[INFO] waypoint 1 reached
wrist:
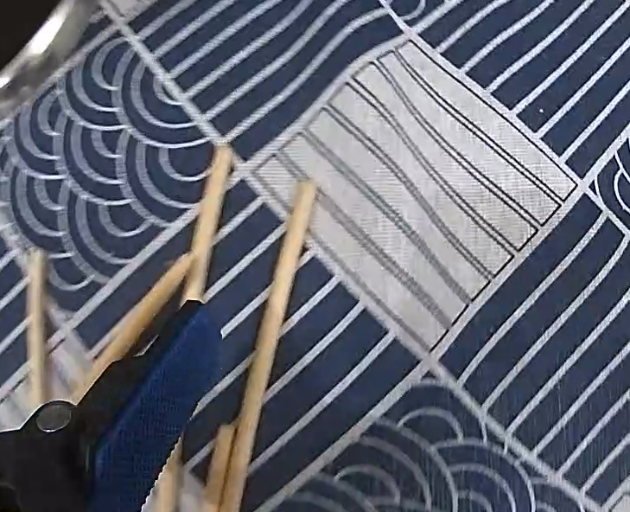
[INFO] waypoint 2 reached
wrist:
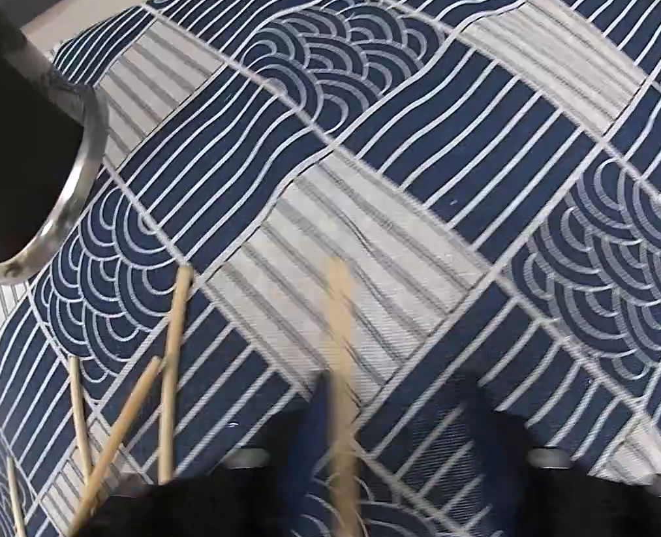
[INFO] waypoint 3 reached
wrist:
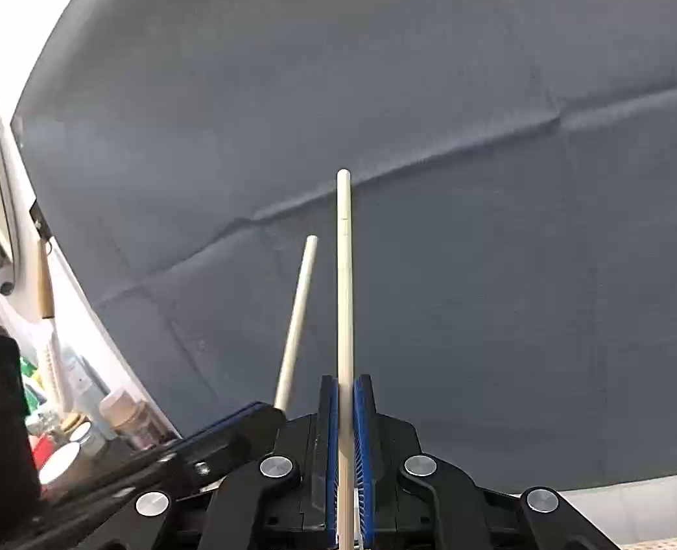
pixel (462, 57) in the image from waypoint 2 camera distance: 147 mm
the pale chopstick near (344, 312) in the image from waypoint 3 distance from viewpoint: 134 mm
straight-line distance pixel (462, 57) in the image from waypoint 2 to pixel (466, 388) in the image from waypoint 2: 132 mm
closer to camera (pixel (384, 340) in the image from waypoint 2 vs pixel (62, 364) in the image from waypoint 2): pixel (384, 340) in the image from waypoint 2
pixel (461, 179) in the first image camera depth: 155 mm
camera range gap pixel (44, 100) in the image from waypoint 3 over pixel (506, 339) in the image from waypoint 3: 105 mm
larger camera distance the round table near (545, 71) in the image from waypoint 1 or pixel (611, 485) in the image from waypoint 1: the round table near (545, 71) in the image from waypoint 1
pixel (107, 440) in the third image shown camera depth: 617 mm
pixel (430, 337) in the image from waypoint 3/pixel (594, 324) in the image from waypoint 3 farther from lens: pixel (430, 337) in the image from waypoint 3
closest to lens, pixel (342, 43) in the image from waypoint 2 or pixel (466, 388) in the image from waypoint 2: pixel (466, 388) in the image from waypoint 2
